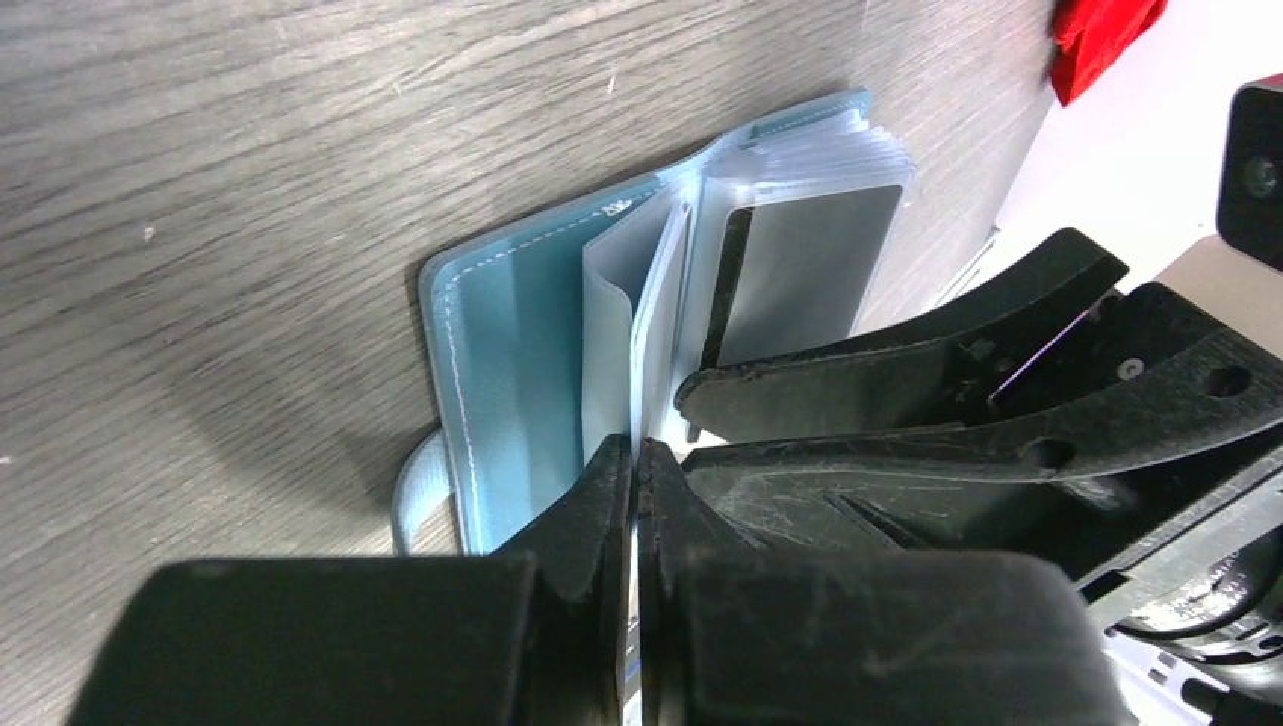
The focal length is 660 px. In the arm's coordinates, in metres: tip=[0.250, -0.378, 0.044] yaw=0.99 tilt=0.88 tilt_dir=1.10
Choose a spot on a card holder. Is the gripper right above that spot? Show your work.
Card holder: at (563, 301)
Where the gripper would land: (578, 410)
Error right in the picture ≈ 0.005 m (as if seen from straight overhead; perspective puts the point's pixel left of the landing spot)
Error up in the picture ≈ 0.026 m
Picture right, in the arm's axes = (cos(yaw), sin(yaw)) = (cos(0.99), sin(0.99)) = (0.549, 0.836)
Picture up, in the arm's axes = (-sin(yaw), cos(yaw)) = (-0.836, 0.549)
Move = error right × picture right + error up × picture up = 0.005 × (0.549, 0.836) + 0.026 × (-0.836, 0.549) = (-0.019, 0.018) m
New position = tip + move = (0.250, -0.378) + (-0.019, 0.018) = (0.231, -0.360) m
Distance to move = √((-0.019)² + 0.018²) = 0.026 m
Lined up (within 0.02 m)? 0.026 ≥ 0.02, so no
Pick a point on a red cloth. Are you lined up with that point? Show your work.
Red cloth: at (1084, 44)
Where the gripper would land: (578, 410)
Error right in the picture ≈ 0.397 m
Error up in the picture ≈ -0.014 m (as if seen from straight overhead; perspective puts the point's pixel above the landing spot)
Picture right, in the arm's axes = (cos(yaw), sin(yaw)) = (cos(0.99), sin(0.99)) = (0.549, 0.836)
Picture up, in the arm's axes = (-sin(yaw), cos(yaw)) = (-0.836, 0.549)
Move = error right × picture right + error up × picture up = 0.397 × (0.549, 0.836) + (-0.014) × (-0.836, 0.549) = (0.230, 0.324) m
New position = tip + move = (0.250, -0.378) + (0.230, 0.324) = (0.480, -0.054) m
Distance to move = √(0.230² + 0.324²) = 0.397 m
Lined up (within 0.02 m)? 0.397 ≥ 0.02, so no
